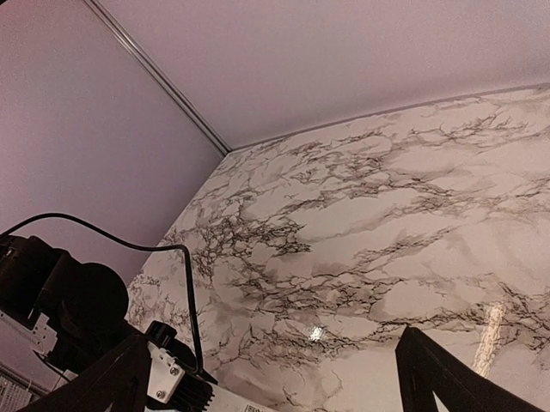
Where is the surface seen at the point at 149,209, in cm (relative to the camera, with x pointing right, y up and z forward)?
(-36.1, -1.8, 85.5)

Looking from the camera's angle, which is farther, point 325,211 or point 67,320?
point 325,211

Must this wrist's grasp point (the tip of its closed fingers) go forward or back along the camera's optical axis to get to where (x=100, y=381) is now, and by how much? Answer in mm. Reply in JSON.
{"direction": "back", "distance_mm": 33}

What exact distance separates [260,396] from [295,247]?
8.65 inches

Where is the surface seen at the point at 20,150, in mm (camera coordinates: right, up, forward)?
(-689, 148, 612)

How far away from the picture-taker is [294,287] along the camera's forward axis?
382 mm

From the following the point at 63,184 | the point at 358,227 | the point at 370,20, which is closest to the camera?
the point at 358,227

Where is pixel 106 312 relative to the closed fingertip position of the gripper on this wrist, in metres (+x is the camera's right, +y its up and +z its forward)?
(-0.126, -0.032, 0.100)

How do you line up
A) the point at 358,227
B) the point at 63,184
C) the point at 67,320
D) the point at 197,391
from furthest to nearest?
the point at 63,184 > the point at 358,227 > the point at 197,391 > the point at 67,320

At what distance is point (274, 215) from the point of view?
53.7 cm

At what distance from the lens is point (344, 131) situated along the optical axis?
58.6cm

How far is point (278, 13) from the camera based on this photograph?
0.516 m

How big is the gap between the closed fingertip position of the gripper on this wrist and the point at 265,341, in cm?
27.8

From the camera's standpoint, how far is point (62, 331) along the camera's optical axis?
0.186m

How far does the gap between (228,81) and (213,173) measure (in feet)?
0.984

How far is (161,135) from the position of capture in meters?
0.897

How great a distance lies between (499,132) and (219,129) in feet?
2.679

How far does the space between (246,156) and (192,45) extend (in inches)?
13.89

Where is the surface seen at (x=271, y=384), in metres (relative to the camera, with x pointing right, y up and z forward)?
(0.004, -0.204, 0.291)

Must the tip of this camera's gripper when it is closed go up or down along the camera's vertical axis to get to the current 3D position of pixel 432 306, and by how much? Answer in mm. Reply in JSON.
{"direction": "down", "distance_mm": 48}

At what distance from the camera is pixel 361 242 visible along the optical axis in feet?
1.191

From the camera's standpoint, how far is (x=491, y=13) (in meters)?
0.295

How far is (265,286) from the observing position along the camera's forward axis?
1.375ft

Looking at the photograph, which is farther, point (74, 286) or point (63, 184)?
point (63, 184)

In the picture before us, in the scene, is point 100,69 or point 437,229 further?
point 100,69

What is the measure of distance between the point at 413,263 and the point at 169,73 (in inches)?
34.99

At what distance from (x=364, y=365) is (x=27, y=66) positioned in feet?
3.439
